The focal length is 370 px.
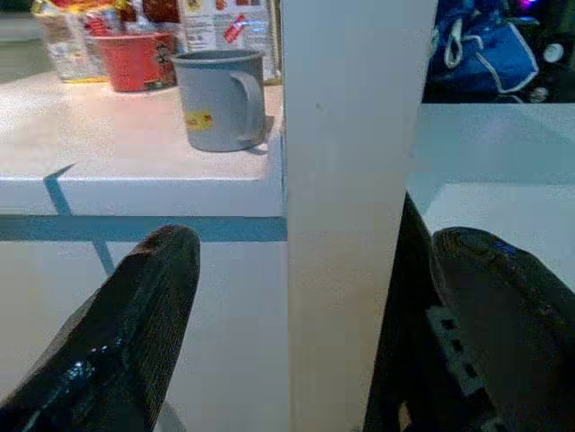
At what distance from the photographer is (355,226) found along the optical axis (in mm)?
291

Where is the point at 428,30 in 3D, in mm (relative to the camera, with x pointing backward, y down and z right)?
(-214, -107, 85)

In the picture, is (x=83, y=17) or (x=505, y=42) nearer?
(x=83, y=17)

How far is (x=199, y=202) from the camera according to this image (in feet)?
0.932

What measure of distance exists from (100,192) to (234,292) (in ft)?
0.481

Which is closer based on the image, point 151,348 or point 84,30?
point 151,348

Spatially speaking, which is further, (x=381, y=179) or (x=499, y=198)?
(x=499, y=198)

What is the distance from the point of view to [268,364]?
404 millimetres

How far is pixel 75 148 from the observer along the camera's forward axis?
13.86 inches

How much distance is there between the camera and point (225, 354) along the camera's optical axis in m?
0.401

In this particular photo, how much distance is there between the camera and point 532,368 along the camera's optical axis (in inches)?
2.59

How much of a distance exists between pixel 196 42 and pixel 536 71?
2.495 ft

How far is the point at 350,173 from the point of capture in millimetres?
266

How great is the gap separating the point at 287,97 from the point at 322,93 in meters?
0.024

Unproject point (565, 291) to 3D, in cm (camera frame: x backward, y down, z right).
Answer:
(-6.7, 1.5, 5.2)

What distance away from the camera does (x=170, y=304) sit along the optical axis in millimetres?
78

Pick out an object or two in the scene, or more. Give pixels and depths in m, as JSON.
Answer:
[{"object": "blue bag", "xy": [485, 54], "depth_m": 0.780}]

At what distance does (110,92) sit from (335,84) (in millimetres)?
475
